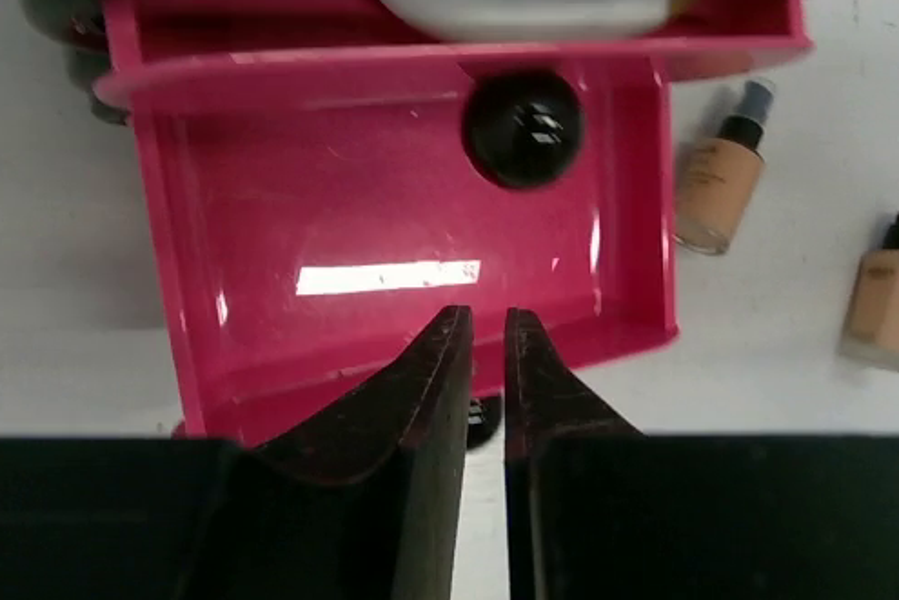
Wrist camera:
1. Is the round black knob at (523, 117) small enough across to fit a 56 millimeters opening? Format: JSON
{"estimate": true}
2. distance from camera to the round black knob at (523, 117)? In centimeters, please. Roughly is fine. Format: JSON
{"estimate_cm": 16}
